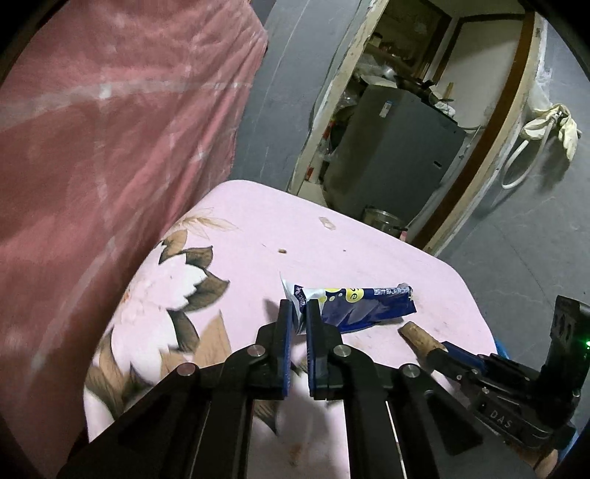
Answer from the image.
Operator: Which is the more distant of the counter near (369, 243) and the blue snack wrapper near (360, 308)?
Robot: the counter
Operator: How far is the blue snack wrapper near (360, 308) from the grey cabinet near (398, 147) in mm?
Robot: 1084mm
Operator: If I'm looking through this camera, how far away is the spot at (261, 345) in mm?
Robot: 83mm
